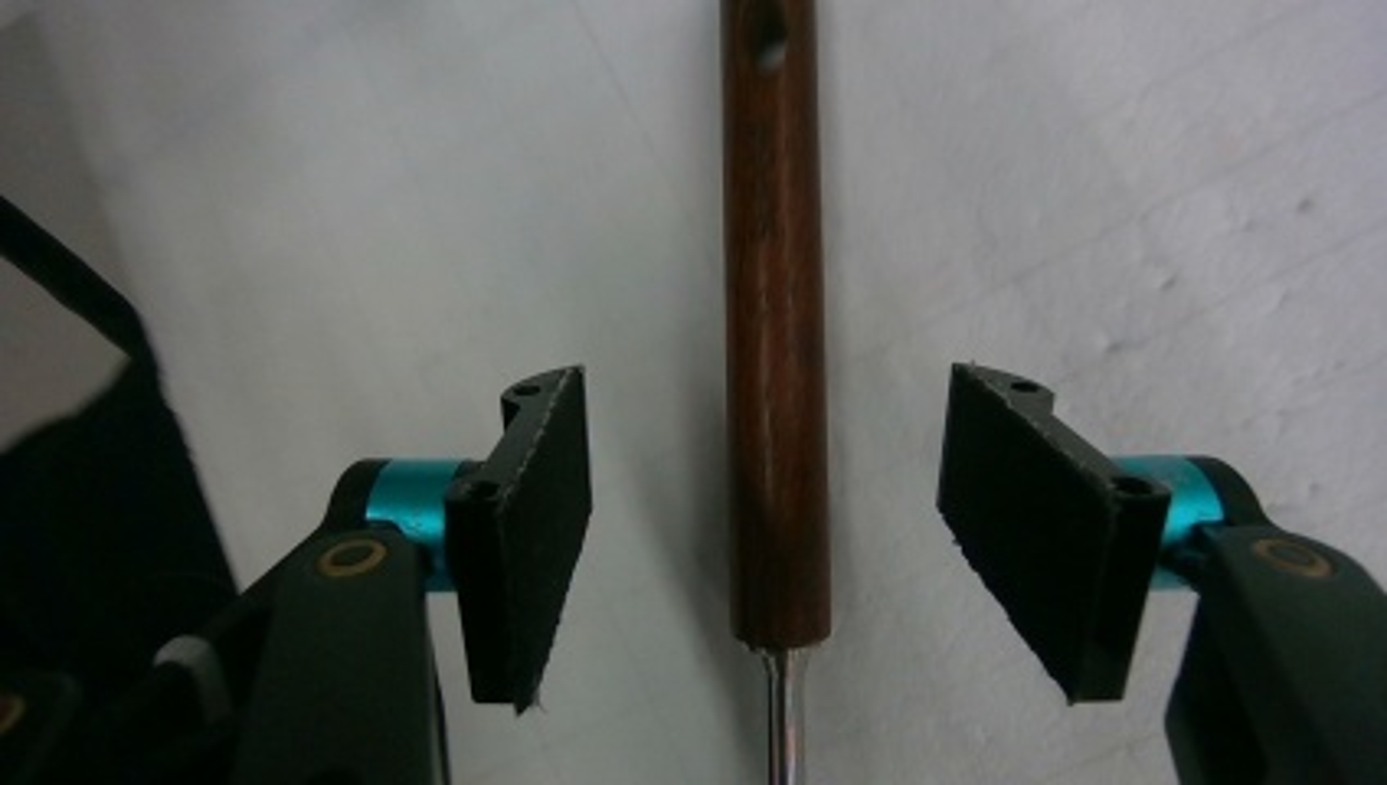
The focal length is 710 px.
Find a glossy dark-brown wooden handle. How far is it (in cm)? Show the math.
Position in the image: (776, 436)
Edges: (729, 324), (824, 322)
Size in pixels = sqrt((824 - 729)**2 + (324 - 322)**2) = 95 px
Real size ~ 1.7 cm
Distance = focal length * real size / size in pixels = 710 * 1.7 / 95 = 12.7 cm
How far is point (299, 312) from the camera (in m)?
0.16
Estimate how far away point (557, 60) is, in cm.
15.1
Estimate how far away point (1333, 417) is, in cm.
11.7
